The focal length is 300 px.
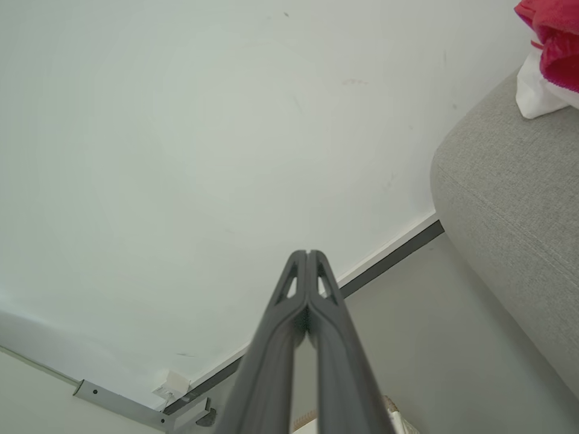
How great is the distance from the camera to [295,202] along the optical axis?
69.7cm

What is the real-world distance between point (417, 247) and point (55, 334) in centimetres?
112.5

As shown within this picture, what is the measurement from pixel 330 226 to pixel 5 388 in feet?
2.95

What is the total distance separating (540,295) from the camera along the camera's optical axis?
21.2 centimetres

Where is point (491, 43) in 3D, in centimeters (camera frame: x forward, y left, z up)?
(53.9, -37.9, 32.9)

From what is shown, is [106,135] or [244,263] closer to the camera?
[106,135]

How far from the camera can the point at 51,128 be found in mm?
625

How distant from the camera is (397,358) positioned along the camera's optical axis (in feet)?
1.95

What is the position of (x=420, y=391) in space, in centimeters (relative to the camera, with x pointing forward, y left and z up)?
(51.2, -24.6, -33.1)

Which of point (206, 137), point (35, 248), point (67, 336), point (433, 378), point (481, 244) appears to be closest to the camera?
point (481, 244)

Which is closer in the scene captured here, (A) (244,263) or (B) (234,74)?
(B) (234,74)

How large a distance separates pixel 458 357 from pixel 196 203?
63.7 centimetres

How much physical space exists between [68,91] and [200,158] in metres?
0.27

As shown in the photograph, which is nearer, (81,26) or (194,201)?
(81,26)

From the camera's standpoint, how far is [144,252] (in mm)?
765

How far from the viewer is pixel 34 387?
74.2 centimetres

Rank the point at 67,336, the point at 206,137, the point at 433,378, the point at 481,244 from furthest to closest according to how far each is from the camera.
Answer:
the point at 67,336, the point at 206,137, the point at 433,378, the point at 481,244

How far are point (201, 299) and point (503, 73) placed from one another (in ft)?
2.96

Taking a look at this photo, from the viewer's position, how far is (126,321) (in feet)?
2.89

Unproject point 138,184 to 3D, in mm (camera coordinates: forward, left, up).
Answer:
(681, 340, 71)

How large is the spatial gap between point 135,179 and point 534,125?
70.5 centimetres

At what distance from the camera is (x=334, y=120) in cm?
61.1

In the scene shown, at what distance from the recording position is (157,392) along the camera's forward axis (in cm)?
97.6
